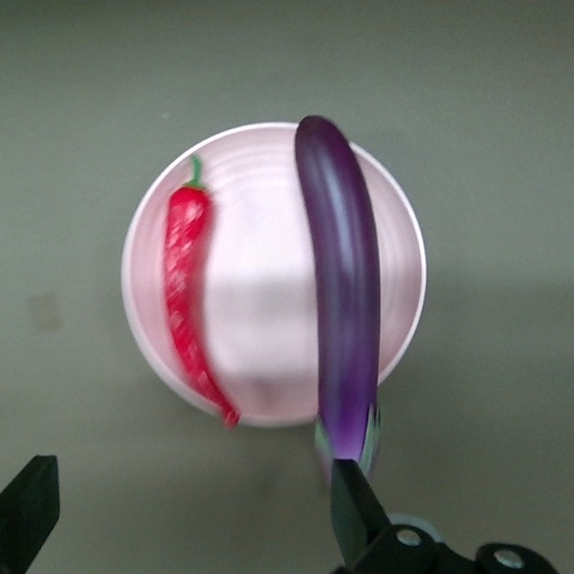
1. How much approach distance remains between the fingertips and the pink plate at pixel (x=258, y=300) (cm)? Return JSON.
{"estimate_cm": 16.5}
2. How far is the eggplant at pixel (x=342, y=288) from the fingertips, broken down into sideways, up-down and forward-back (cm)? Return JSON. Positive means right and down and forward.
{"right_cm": 7.6, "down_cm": -5.5, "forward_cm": 10.5}
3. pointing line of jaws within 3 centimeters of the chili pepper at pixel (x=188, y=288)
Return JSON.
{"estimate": false}
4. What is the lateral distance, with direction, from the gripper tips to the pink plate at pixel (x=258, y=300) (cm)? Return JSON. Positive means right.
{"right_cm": 3.3}
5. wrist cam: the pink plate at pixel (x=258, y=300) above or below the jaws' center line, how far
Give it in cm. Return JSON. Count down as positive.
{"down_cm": -4.2}
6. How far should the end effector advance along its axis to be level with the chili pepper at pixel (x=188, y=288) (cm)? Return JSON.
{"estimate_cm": 14.6}
